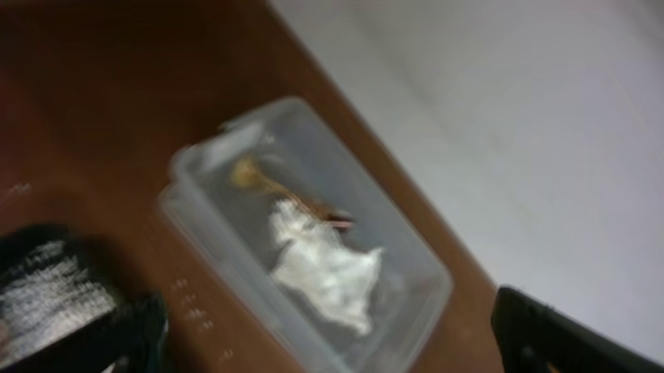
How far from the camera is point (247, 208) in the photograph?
44.2 cm

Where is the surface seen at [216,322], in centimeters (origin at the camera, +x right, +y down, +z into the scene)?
(-13.1, 15.2, 37.7)

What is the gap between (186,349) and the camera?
35.3cm

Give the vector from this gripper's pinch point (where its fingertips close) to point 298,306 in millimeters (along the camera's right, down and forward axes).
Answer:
(-42, 113, 323)

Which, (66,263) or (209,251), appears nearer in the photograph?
(66,263)

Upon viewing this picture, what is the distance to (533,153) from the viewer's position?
18.30 inches

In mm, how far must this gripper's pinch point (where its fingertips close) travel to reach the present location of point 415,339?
320

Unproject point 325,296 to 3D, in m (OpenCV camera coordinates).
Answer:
(-0.010, 0.138, 0.427)

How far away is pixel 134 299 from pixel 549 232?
55.9 cm

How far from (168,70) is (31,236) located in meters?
0.28

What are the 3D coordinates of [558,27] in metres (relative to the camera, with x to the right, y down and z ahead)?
(0.256, -0.183, 0.379)

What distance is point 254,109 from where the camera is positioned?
0.52 meters

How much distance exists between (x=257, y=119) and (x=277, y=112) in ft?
0.11

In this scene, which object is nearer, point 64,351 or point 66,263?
point 64,351

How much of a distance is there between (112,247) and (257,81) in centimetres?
32.4

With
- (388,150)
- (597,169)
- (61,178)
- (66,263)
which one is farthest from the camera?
(388,150)

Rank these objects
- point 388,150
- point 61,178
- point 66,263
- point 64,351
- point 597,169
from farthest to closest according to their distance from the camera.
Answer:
1. point 388,150
2. point 597,169
3. point 61,178
4. point 66,263
5. point 64,351

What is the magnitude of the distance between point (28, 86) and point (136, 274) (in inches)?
10.06

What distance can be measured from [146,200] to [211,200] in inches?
2.84

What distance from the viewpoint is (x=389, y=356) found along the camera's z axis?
0.38 m

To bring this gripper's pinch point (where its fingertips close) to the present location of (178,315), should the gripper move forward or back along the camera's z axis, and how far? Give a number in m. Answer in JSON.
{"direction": "forward", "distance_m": 0.268}

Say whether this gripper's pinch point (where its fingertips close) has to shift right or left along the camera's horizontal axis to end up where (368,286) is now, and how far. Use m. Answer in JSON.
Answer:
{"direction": "right", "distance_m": 0.049}

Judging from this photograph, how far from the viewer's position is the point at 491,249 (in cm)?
58.6

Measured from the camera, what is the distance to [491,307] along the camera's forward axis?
585 millimetres

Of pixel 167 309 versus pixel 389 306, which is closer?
pixel 167 309

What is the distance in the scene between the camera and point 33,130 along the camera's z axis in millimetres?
371

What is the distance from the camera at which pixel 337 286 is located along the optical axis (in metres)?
0.43
